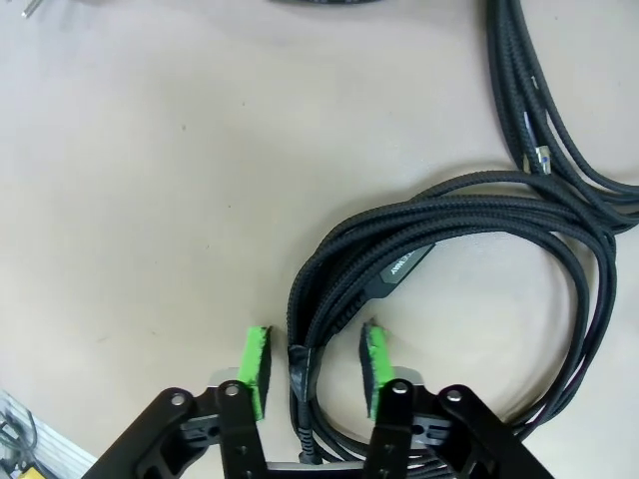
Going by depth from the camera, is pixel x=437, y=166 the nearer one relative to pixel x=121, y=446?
no

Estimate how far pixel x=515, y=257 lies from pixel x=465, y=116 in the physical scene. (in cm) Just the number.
6.6

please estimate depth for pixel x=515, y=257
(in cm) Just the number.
14.5

